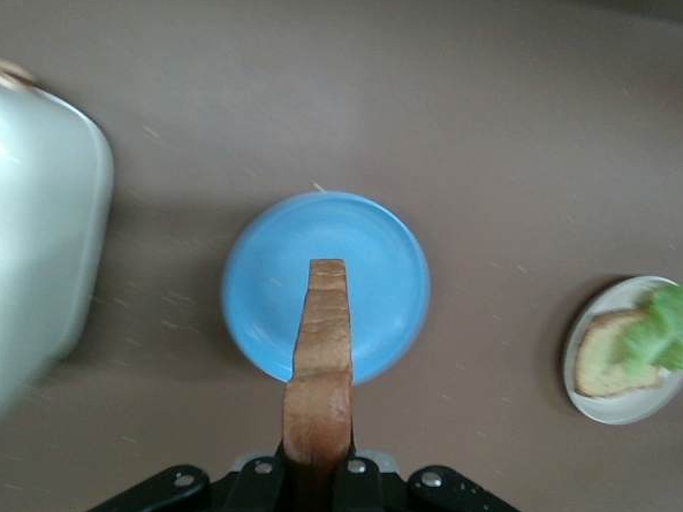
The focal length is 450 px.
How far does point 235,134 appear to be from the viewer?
1.331ft

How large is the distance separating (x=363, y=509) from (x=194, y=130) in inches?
14.64

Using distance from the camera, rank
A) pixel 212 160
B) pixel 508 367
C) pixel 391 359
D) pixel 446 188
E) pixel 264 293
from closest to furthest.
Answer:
pixel 212 160, pixel 264 293, pixel 446 188, pixel 391 359, pixel 508 367

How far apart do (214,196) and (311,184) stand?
91 mm

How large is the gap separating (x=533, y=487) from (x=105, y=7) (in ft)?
2.358

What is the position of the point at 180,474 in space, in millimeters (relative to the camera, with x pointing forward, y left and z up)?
(110, 40, -55)

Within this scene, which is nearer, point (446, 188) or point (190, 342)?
point (190, 342)

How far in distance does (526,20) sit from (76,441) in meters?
0.609

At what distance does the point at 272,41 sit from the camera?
396 mm

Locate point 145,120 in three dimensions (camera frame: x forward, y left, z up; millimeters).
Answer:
(386, 168, 117)

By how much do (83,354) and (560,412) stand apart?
0.561 meters

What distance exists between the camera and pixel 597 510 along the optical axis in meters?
0.627

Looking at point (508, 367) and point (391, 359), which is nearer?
point (391, 359)

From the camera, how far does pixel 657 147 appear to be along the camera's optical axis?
0.515m

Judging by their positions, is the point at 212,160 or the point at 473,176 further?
the point at 473,176

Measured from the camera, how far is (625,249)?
0.537 metres

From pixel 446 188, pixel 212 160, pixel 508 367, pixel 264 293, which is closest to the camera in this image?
pixel 212 160

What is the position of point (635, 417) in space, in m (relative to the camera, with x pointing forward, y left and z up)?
(0.571, -0.386, -0.212)

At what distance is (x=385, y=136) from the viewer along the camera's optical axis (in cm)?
43.8

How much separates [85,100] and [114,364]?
9.36 inches

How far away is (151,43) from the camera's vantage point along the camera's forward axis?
1.229ft

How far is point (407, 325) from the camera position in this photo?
0.466 metres

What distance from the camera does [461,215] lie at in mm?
477
